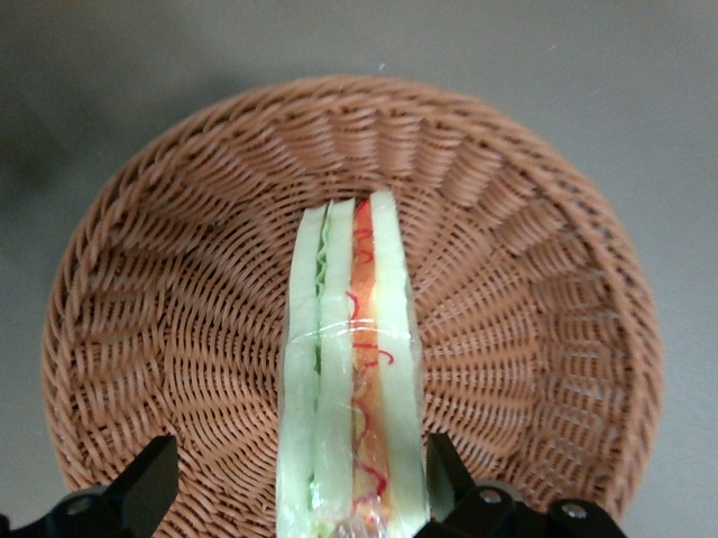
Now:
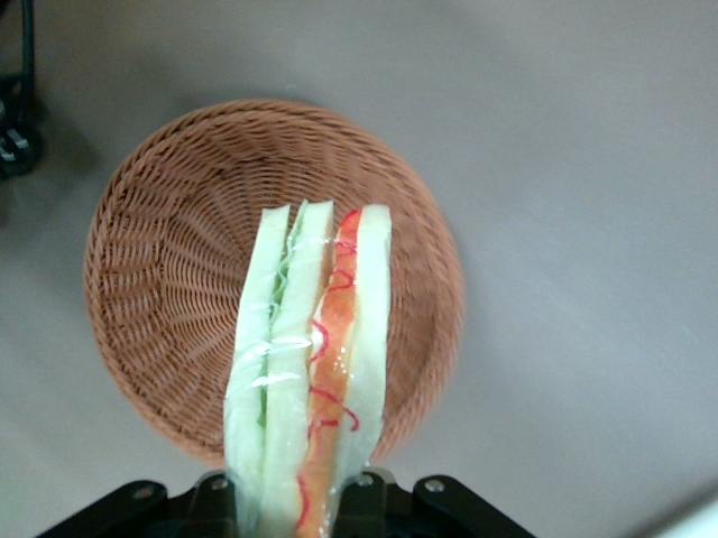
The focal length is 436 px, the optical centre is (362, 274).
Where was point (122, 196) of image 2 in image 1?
[119, 223]
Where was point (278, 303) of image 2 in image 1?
moved
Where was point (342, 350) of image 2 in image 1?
moved
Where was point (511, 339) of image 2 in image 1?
[664, 429]
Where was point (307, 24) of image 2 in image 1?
out of view
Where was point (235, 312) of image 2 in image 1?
[279, 396]
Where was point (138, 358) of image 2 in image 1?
hidden
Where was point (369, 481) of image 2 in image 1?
on the gripper
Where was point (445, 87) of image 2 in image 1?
[602, 87]
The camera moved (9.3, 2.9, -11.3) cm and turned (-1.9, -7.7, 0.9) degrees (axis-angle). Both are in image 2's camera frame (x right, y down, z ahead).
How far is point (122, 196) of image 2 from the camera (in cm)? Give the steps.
Same point in image 1: (119, 223)
Lens distortion: small
With the camera's turn undone = (119, 223) rotated by (1.9, 7.7, -0.9) degrees = (189, 215)
Parallax in x = 189 - 122 = 67 px
Pixels from centre = 189 - 362 = -173 px
Depth = (focal length * move right - pixels from centre * move ahead) / parallax = (436 * 9.3 - (-173) * (-11.3)) / 67 = (4054.8 - 1954.9) / 67 = 2099.9 / 67 = 31.3 cm
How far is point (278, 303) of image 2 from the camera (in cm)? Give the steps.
Same point in image 1: it moved, so can't triangulate
Depth by eye ≈ 13.6 cm
